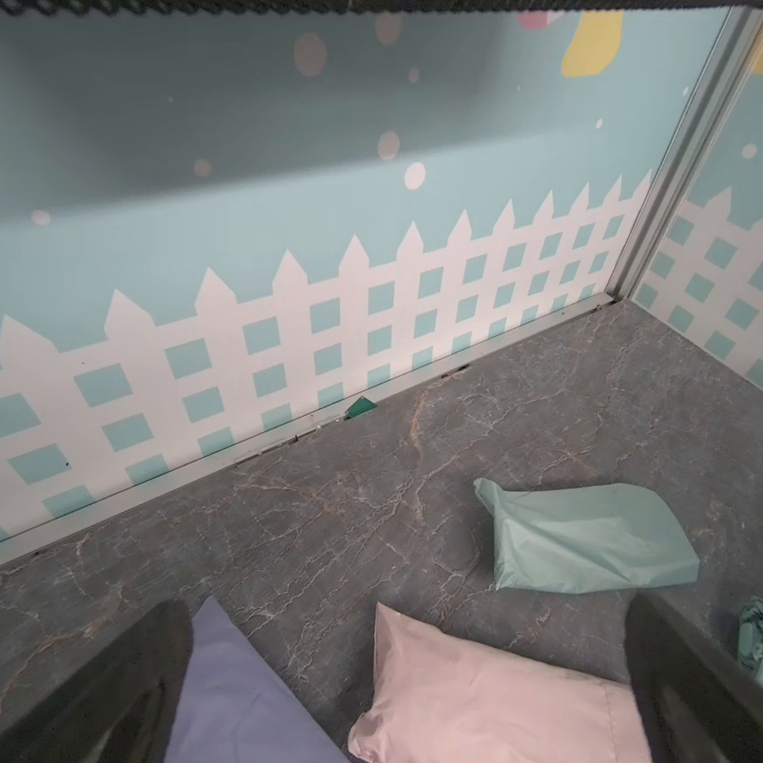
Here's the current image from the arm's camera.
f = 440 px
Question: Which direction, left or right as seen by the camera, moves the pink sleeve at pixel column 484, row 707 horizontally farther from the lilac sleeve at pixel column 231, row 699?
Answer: right

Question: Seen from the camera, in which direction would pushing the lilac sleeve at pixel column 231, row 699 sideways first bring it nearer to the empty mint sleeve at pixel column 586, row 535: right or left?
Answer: right

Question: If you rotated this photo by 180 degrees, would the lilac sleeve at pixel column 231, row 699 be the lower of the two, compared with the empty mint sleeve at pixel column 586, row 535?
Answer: no

